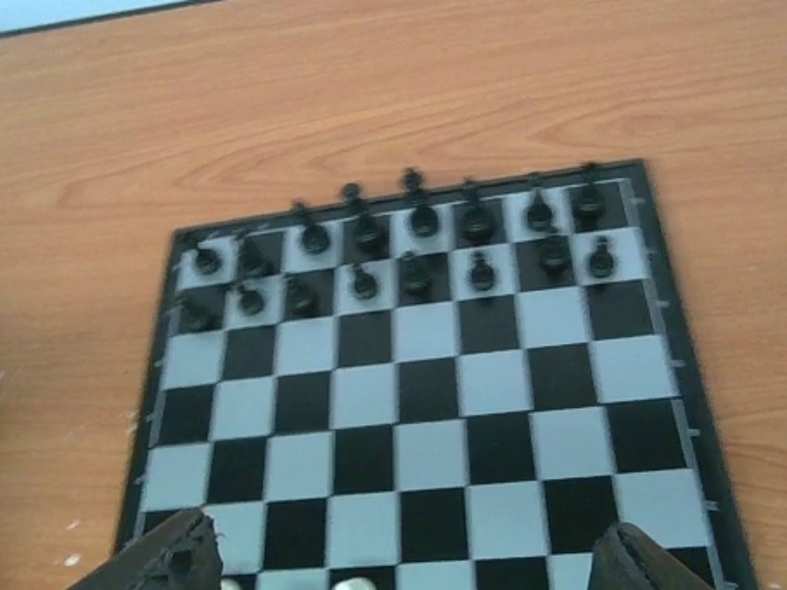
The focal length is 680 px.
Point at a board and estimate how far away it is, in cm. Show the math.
Position in the image: (500, 447)
Edge pixels: (120, 524), (711, 425)
Apparent size = sqrt((711 - 120)^2 + (524 - 425)^2) = 599 px
Physical size: about 27.7 cm
Distance = focal length * physical size / apparent size = 680 * 27.7 / 599 = 31.4 cm
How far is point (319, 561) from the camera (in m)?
0.296
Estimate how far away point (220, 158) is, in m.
0.463
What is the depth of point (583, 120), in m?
0.413
